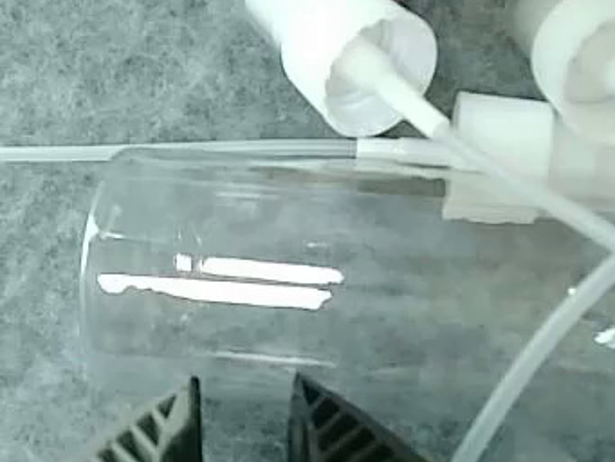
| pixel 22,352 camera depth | 14.8 centimeters |
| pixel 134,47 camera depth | 16.5 centimeters |
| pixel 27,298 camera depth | 15.1 centimeters |
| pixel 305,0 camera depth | 14.0 centimeters |
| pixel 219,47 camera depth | 16.3 centimeters |
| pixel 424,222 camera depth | 14.1 centimeters |
